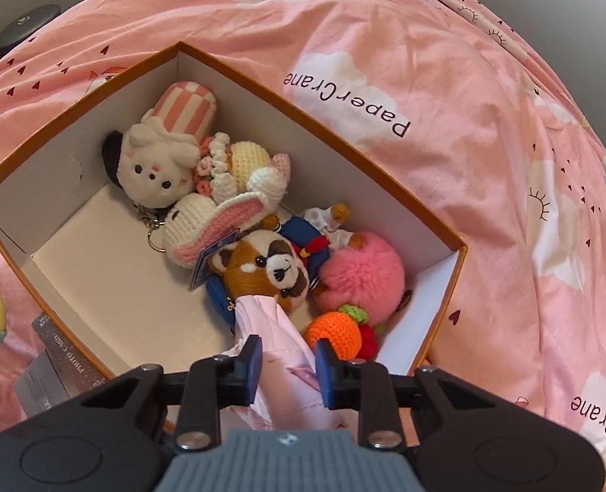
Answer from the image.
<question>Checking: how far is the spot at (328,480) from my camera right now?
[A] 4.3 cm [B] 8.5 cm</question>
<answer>A</answer>
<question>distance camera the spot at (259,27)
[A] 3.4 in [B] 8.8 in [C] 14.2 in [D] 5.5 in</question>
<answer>C</answer>
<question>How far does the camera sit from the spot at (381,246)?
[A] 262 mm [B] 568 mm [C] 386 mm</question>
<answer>A</answer>
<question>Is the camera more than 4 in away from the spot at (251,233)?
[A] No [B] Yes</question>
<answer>B</answer>
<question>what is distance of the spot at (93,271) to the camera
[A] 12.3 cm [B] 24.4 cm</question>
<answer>B</answer>
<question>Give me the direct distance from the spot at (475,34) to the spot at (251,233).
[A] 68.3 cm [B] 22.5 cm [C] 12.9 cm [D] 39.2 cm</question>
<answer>A</answer>
